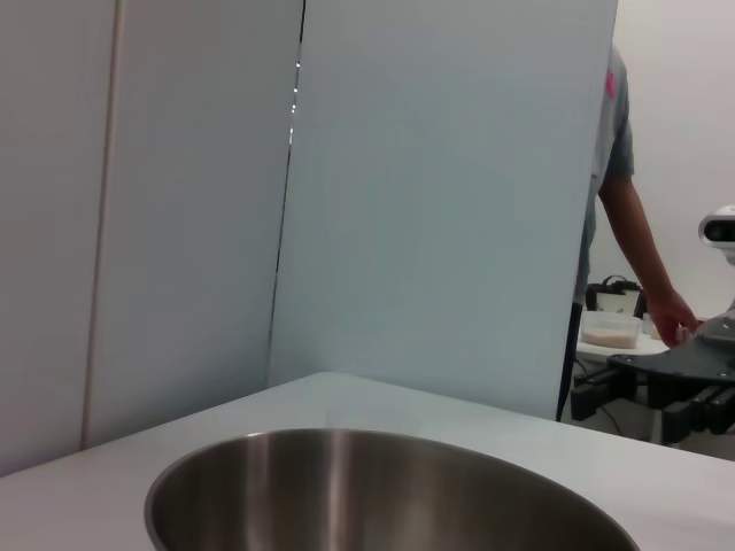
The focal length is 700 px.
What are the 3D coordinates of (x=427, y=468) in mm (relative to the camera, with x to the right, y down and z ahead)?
(39, 109, 401)

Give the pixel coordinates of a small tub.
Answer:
[611, 330]

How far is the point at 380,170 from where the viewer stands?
900mm

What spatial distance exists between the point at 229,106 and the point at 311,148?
18.5 centimetres

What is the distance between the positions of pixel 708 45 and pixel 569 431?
2.11 m

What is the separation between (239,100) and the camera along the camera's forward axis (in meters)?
0.79

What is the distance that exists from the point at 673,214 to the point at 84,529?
2436 mm

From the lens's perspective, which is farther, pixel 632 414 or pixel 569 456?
pixel 632 414

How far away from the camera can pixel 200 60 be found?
2.286 feet

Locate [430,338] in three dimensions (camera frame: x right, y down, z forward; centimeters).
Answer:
(9.0, 7.6, 88.9)

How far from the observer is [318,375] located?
90.3 cm

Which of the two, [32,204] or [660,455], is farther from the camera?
[660,455]

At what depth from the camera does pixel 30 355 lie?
0.53m

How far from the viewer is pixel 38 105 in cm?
50.4

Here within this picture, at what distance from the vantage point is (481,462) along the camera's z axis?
0.39m

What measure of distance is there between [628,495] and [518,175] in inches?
15.31

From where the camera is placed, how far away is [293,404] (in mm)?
756

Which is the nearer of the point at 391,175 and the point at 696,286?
the point at 391,175

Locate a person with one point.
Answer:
[621,195]
